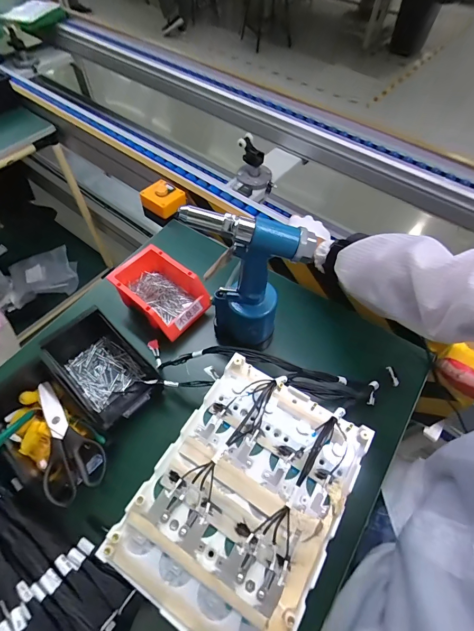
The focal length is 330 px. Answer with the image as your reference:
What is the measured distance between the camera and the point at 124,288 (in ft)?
1.87

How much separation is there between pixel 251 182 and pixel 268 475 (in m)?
0.90

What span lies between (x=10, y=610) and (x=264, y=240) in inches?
20.02

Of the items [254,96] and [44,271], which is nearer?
[254,96]

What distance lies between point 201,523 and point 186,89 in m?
1.51

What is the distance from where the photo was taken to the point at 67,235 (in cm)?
185.4

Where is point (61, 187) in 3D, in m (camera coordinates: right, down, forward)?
(-0.806, -0.587, 1.521)

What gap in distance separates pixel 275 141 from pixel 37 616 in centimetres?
132.6

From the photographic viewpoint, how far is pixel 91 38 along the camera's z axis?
63.32 inches

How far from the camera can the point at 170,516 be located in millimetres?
321

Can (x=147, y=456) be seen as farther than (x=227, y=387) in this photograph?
Yes

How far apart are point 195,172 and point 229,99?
554 millimetres

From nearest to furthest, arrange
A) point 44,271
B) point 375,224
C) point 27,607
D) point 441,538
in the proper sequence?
point 441,538 → point 27,607 → point 375,224 → point 44,271

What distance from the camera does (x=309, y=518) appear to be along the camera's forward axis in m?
0.32

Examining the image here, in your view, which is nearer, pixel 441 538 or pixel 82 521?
pixel 441 538

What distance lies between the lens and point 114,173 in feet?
3.48

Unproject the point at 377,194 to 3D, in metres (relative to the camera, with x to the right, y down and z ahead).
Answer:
(0.435, -0.376, 1.025)

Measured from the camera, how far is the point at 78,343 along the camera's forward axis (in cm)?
57.6

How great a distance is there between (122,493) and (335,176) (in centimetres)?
110.8

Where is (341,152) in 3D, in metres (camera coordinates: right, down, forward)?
(0.327, -0.512, 1.037)

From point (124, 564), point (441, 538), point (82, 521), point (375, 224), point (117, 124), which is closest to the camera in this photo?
point (124, 564)

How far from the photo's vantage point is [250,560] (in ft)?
0.99

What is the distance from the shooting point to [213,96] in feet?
4.18
